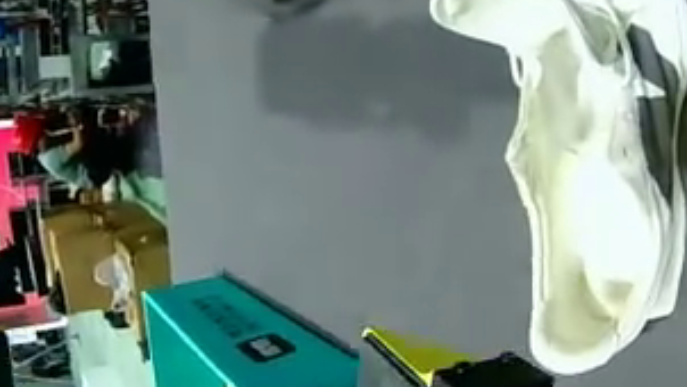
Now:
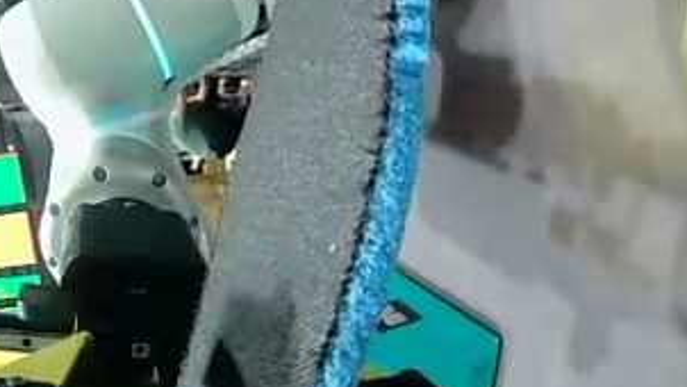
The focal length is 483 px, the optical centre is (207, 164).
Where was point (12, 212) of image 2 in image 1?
out of view
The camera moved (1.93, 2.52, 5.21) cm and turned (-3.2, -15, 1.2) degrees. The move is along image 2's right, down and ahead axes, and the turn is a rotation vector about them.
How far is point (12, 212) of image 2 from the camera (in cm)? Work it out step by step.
Same point in image 1: out of view, so can't triangulate
Depth ≈ 621.1 cm
